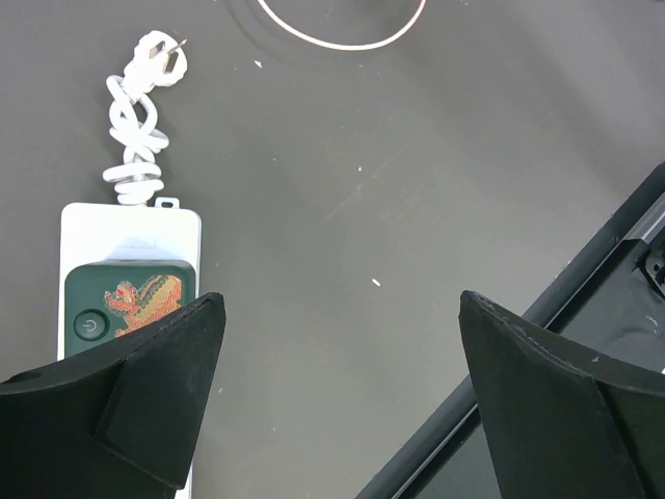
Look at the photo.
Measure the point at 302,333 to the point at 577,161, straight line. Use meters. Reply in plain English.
The vector from the point at 302,333 to the point at 577,161 has a length of 0.293 m.
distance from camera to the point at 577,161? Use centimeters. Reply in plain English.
The depth of the point at 577,161 is 37.1 cm.
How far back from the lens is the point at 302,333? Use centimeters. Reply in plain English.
The point at 302,333 sits 31.0 cm from the camera.
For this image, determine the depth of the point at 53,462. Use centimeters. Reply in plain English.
From the lens, the point at 53,462 is about 6.5 cm away.
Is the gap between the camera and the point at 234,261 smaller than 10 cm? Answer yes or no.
no
